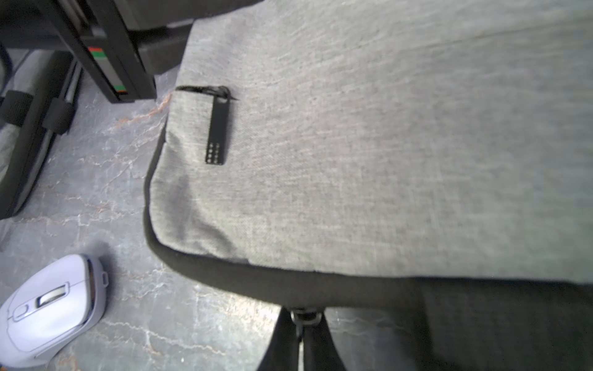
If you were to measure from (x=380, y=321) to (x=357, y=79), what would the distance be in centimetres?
11.0

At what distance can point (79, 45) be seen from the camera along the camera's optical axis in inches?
3.55

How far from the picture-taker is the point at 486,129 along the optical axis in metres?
0.060

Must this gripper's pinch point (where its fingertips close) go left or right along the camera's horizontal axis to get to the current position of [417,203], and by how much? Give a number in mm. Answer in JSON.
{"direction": "right", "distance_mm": 36}

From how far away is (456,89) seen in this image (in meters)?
0.066

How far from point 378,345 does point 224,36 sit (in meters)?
0.161

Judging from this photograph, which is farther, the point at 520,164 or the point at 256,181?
the point at 256,181

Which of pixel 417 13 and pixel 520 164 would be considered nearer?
pixel 520 164

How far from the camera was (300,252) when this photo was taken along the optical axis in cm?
7.8

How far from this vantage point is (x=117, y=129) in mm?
227

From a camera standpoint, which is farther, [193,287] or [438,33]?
[193,287]

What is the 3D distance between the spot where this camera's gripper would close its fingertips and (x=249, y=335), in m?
0.059

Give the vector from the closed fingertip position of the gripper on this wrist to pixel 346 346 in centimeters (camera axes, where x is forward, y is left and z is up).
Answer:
(1.6, -2.7, -3.1)

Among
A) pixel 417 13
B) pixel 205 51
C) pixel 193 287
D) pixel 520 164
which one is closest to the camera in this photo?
pixel 520 164

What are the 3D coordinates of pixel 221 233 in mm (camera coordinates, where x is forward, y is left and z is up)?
(91, 32, -20)

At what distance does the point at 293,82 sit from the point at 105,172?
23.6cm

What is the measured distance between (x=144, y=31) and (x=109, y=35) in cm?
1.5

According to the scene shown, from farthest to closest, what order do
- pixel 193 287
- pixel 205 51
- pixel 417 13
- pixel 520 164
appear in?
1. pixel 193 287
2. pixel 205 51
3. pixel 417 13
4. pixel 520 164

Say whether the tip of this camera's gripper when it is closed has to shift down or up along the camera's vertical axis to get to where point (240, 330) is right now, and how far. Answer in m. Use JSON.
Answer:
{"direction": "down", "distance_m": 0.037}

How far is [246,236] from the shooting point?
0.086 metres

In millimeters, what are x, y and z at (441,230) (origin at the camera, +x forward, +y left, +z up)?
(60, -42, -13)

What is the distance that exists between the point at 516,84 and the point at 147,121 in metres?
0.265

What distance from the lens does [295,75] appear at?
94 mm

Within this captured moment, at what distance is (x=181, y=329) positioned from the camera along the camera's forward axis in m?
0.147

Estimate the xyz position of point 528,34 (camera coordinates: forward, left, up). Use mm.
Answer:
(63, -71, 42)

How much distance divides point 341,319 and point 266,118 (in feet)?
0.350

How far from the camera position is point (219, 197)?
9.4 cm
